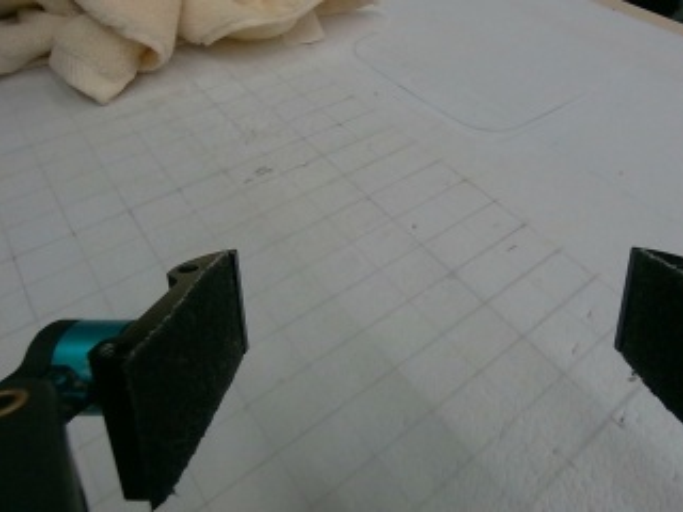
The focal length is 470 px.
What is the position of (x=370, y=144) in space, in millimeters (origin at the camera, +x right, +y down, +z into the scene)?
(16, -60, 248)

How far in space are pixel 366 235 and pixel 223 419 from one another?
9.4cm

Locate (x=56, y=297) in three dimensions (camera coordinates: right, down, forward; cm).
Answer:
(-11.0, 1.6, 19.0)

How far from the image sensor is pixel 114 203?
0.735 ft

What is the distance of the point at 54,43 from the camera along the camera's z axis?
0.285 m

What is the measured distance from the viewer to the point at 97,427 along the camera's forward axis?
0.153 metres

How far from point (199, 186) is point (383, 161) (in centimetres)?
9.1

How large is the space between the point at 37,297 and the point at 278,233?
0.314 ft

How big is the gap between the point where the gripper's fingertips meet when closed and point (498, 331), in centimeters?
7.3

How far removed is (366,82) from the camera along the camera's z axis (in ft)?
0.953

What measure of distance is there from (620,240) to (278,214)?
0.506 ft

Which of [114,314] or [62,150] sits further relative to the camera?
[62,150]

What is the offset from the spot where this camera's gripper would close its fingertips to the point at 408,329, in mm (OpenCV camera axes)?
(7, 21, 60)

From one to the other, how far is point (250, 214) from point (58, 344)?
14.2 cm

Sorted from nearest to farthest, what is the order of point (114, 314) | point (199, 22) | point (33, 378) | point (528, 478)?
point (33, 378) → point (528, 478) → point (114, 314) → point (199, 22)

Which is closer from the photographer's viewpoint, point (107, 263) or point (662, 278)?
point (662, 278)

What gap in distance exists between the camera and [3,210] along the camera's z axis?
0.737ft

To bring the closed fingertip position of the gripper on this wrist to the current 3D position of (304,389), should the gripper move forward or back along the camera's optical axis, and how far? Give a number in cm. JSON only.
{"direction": "forward", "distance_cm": 4.7}

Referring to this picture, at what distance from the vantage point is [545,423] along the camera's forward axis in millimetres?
145

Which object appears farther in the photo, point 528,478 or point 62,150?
point 62,150

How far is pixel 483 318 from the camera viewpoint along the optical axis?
0.173 meters

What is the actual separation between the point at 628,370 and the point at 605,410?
2.0cm

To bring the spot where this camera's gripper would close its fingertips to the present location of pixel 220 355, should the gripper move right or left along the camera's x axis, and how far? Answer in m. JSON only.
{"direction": "left", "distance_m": 0.042}

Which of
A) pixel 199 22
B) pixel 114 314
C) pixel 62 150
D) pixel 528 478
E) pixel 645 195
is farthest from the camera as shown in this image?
pixel 199 22

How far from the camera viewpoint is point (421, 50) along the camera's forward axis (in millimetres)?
318

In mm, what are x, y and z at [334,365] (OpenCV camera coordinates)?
(-2, 38, 163)

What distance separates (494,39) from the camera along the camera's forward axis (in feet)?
1.076
